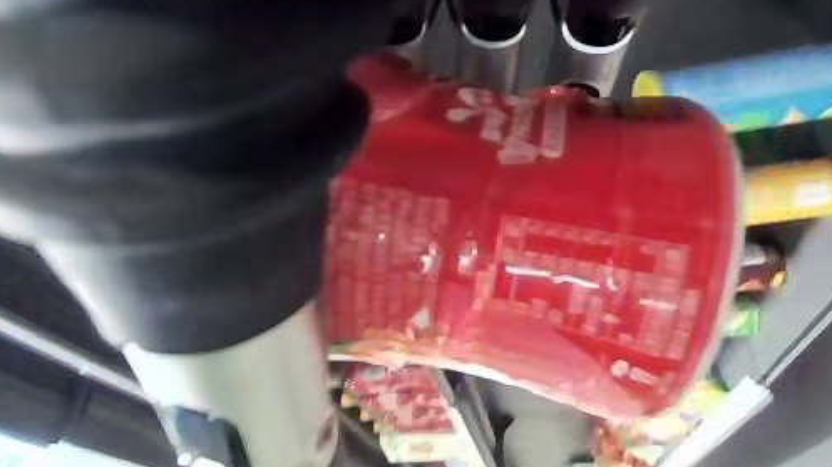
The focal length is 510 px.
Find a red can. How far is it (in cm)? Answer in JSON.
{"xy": [548, 253], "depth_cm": 8.6}
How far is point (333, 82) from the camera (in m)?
0.06
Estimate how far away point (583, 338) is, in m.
0.09
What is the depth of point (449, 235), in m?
0.09
